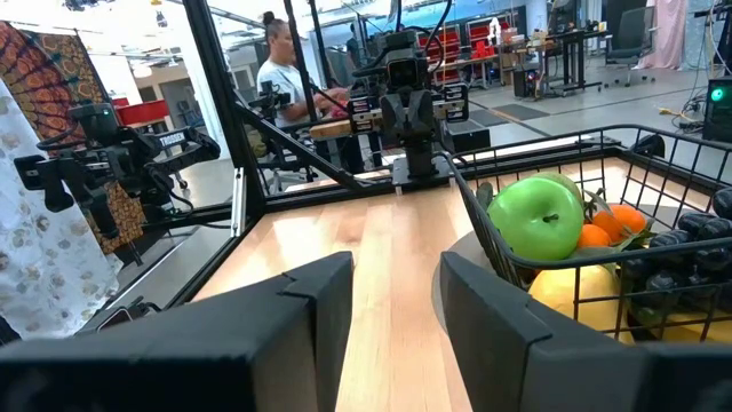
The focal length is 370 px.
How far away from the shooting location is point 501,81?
5.165 m

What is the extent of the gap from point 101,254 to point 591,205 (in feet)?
8.733

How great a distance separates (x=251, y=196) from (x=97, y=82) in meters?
2.553

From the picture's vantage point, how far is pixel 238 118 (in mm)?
747

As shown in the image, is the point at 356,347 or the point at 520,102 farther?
the point at 520,102

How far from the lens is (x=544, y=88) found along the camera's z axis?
494.5 centimetres

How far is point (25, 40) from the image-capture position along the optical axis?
2.104m

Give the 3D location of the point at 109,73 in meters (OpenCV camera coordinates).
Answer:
(-2.842, -1.450, 4.067)

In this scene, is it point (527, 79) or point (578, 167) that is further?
point (527, 79)

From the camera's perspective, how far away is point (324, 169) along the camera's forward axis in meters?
0.772

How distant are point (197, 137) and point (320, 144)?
1089 mm

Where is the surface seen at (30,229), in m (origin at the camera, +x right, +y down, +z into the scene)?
(-1.693, 0.123, 1.854)

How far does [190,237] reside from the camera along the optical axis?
0.710 metres

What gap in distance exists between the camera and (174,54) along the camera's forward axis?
439.0 centimetres

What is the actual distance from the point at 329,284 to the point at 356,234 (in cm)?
51.6

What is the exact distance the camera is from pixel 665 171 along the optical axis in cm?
55.1

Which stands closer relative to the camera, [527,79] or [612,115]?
[612,115]
